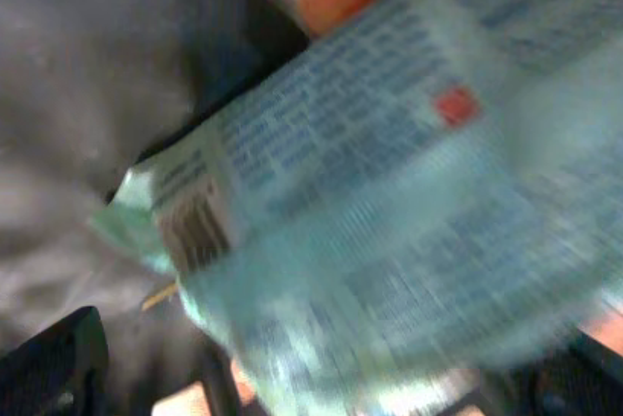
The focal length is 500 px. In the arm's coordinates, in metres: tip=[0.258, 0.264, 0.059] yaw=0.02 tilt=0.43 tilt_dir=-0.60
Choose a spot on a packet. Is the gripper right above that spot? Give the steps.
Packet: at (486, 176)
Spot straight below the gripper: (305, 331)
Offset right in the picture ≈ 0.025 m
Offset up in the picture ≈ 0.040 m
Picture right, in the arm's axes = (cos(yaw), sin(yaw)) = (cos(0.02), sin(0.02)) = (1.000, 0.020)
Picture up, in the arm's axes = (-sin(yaw), cos(yaw)) = (-0.020, 1.000)
Move = offset right · picture right + offset up · picture up = 0.025 · (1.000, 0.020) + 0.040 · (-0.020, 1.000) = (0.024, 0.041) m
New position = tip + move = (0.258, 0.264) + (0.024, 0.041) = (0.282, 0.305) m
Length of the move = √(0.024² + 0.041²) = 0.048 m
Lined up (within 0.02 m)? 0.048 ≥ 0.02, so no
